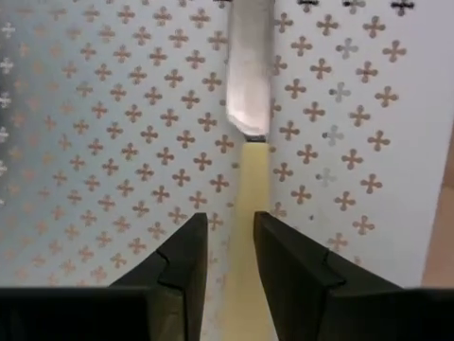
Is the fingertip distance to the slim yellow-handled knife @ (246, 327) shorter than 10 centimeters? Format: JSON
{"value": true}
